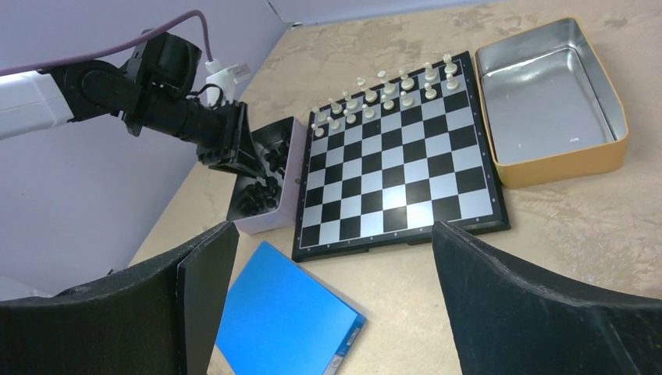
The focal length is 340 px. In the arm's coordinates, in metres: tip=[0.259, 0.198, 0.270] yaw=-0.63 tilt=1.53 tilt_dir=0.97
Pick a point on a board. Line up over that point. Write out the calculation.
Board: at (398, 175)
Where the gripper would land: (471, 341)
Offset right in the image: about -0.044 m
Offset up in the image: about 0.206 m
Image right, in the arm's axes = (cos(yaw), sin(yaw)) = (cos(-0.63), sin(-0.63)) = (0.808, -0.589)
Image up, in the arm's axes = (-sin(yaw), cos(yaw)) = (0.589, 0.808)
Move = offset right * image right + offset up * image up = -0.044 * (0.808, -0.589) + 0.206 * (0.589, 0.808) = (0.086, 0.192) m
Goal = tip + move = (0.259, 0.198) + (0.086, 0.192) = (0.345, 0.390) m
Length of the move = sqrt(0.086^2 + 0.192^2) = 0.210 m
Lined up to begin with (within 0.02 m)? 0.210 >= 0.02, so no
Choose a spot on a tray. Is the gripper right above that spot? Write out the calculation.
Tray: at (553, 107)
Where the gripper would land: (471, 341)
Offset right in the image: about 0.151 m
Offset up in the image: about 0.241 m
Image right, in the arm's axes = (cos(yaw), sin(yaw)) = (cos(-0.63), sin(-0.63)) = (0.808, -0.589)
Image up, in the arm's axes = (-sin(yaw), cos(yaw)) = (0.589, 0.808)
Move = offset right * image right + offset up * image up = 0.151 * (0.808, -0.589) + 0.241 * (0.589, 0.808) = (0.264, 0.106) m
Goal = tip + move = (0.259, 0.198) + (0.264, 0.106) = (0.523, 0.304) m
Length of the move = sqrt(0.264^2 + 0.106^2) = 0.284 m
Lined up (within 0.02 m)? 0.284 >= 0.02, so no
